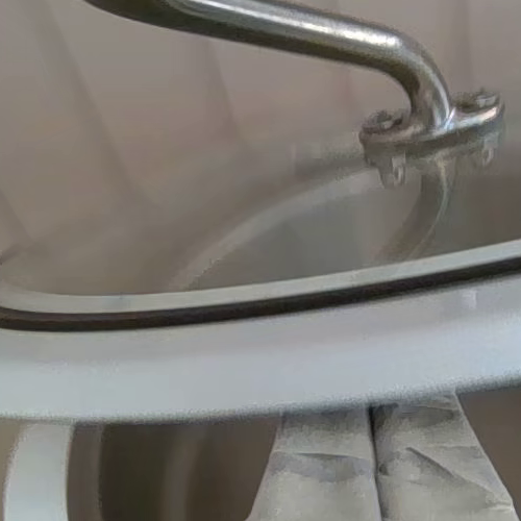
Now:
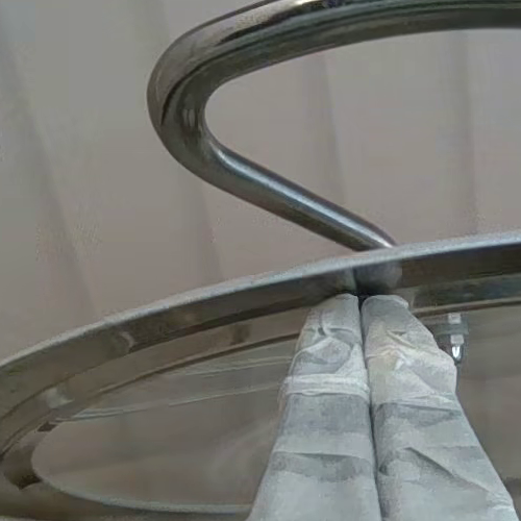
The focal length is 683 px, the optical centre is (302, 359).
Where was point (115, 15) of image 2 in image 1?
out of view
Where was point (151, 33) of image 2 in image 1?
out of view
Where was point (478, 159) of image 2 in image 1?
out of view
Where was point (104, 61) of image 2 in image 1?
out of view
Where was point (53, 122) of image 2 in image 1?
out of view
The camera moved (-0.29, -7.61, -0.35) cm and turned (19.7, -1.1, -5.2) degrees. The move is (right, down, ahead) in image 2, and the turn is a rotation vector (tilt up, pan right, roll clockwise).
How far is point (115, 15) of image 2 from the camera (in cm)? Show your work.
In image 1: out of view, so can't triangulate
Estimated depth ~ 31.4 cm
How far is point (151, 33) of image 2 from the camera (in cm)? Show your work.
In image 1: out of view, so can't triangulate
Estimated depth ~ 32.0 cm
